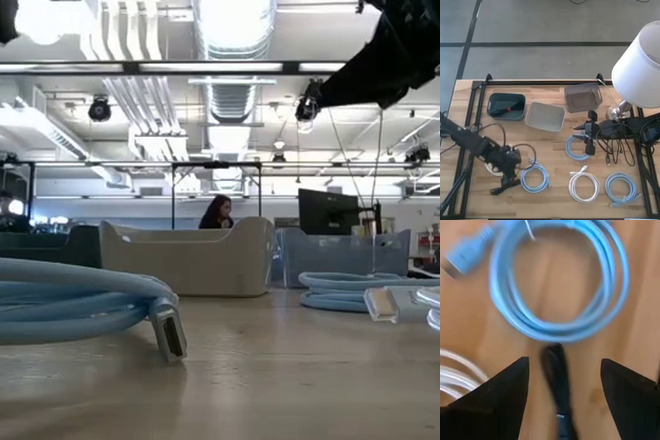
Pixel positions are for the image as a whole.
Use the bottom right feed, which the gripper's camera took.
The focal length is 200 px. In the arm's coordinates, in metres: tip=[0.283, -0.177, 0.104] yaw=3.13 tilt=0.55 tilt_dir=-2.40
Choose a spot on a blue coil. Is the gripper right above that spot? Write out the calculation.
Blue coil: pixel (558, 281)
Going straight down, the gripper lands at: (518, 352)
Gap right in the image ≈ 0.039 m
Gap up in the image ≈ 0.073 m
Image right, in the arm's axes = (cos(yaw), sin(yaw)) = (cos(3.13), sin(3.13)) = (-1.000, 0.012)
Image up, in the arm's axes = (-sin(yaw), cos(yaw)) = (-0.012, -1.000)
Move = gap right × image right + gap up × image up = 0.039 × (-1.000, 0.012) + 0.073 × (-0.012, -1.000) = (-0.040, -0.073) m
Target = tip + move = (0.283, -0.177) + (-0.040, -0.073) = (0.243, -0.250) m
Length of the move = √((-0.040)² + (-0.073)²) = 0.083 m
Lined up (within 0.02 m)? 0.083 ≥ 0.02, so no
